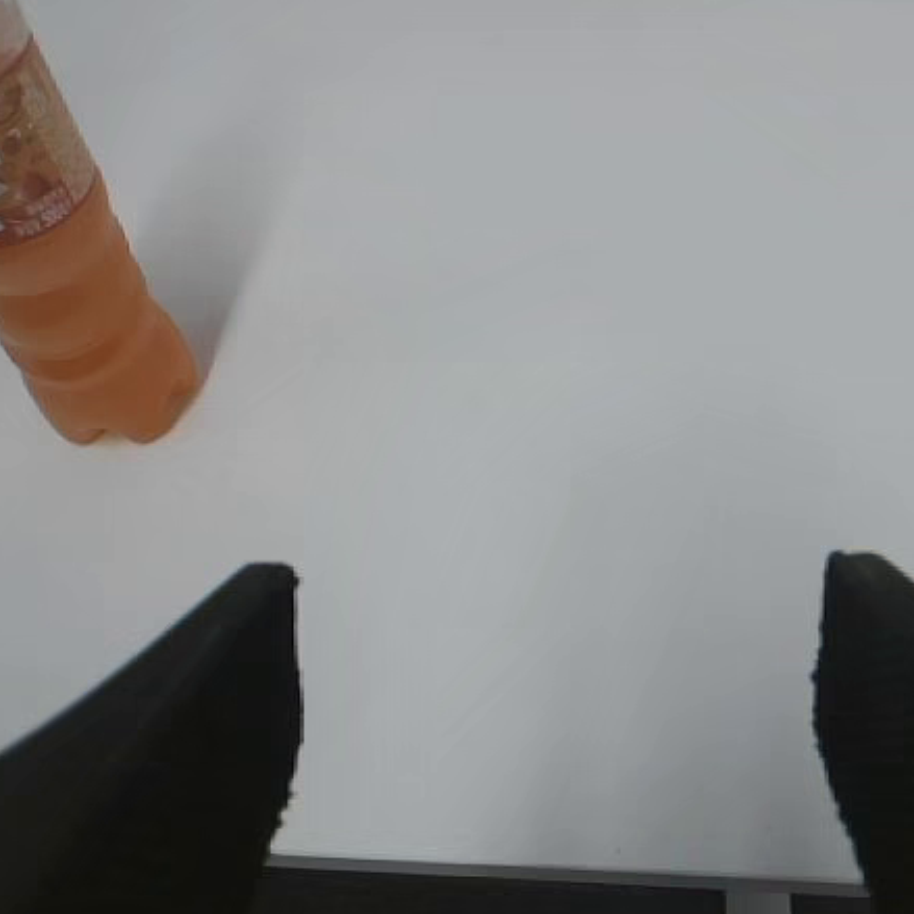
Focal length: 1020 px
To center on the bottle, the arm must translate left.
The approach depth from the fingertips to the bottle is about 23.7 cm.
